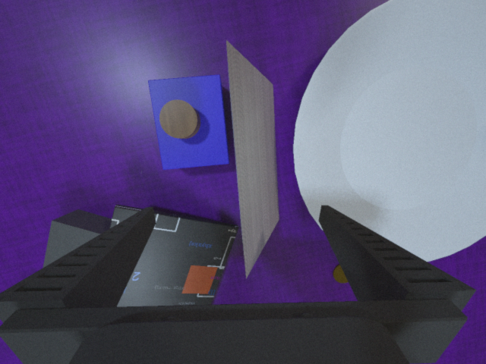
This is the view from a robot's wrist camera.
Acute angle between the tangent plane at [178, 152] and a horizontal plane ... 0 degrees
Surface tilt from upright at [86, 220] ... 0 degrees
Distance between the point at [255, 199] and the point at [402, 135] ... 157 millimetres
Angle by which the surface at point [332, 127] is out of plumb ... 70 degrees
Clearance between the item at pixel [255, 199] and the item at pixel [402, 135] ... 18 millimetres
